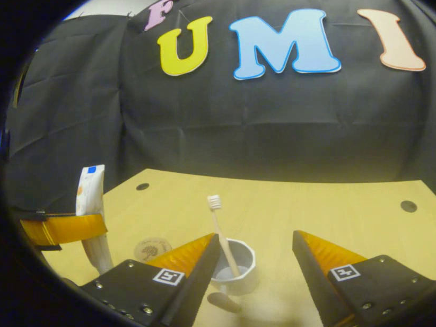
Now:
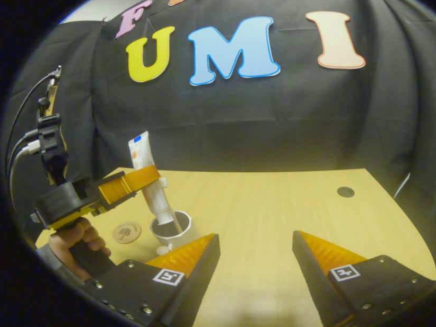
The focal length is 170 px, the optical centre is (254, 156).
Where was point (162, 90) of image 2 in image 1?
[200, 84]
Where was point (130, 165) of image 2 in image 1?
[161, 167]
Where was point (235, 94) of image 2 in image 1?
[288, 91]
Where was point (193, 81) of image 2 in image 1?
[238, 75]
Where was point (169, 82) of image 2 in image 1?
[209, 76]
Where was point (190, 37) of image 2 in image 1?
[232, 27]
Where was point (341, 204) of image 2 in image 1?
[404, 219]
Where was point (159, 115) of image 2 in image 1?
[197, 112]
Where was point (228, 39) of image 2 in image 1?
[277, 30]
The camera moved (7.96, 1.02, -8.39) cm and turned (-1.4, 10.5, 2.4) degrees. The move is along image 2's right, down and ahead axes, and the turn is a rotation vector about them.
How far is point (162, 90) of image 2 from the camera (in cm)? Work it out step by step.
In image 1: (200, 84)
Lens distortion: too large to triangulate
Depth by eye ~ 60.0 cm
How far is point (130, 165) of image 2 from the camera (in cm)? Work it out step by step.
In image 1: (161, 167)
Lens distortion: too large to triangulate
Depth by eye ~ 76.4 cm
